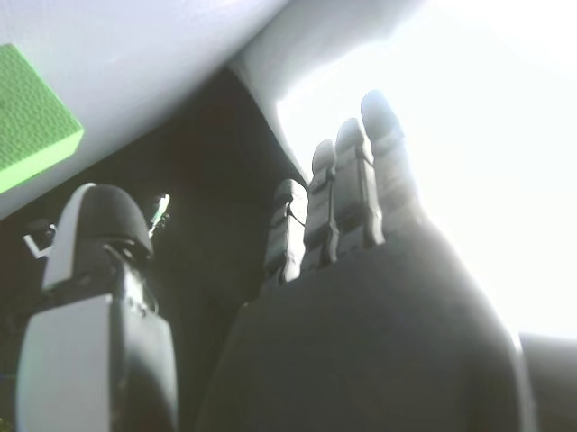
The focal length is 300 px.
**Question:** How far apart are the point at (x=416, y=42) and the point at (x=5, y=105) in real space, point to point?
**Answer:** Best guess: 56.1 cm.

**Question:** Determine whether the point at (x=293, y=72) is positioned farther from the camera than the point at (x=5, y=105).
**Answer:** yes

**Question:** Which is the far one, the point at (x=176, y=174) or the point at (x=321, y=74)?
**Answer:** The more distant is the point at (x=176, y=174).

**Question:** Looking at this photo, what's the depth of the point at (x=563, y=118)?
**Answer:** 48.7 cm, roughly.

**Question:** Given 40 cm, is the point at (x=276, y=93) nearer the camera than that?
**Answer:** no

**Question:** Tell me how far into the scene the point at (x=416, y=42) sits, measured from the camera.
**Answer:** The depth is 51.3 cm.

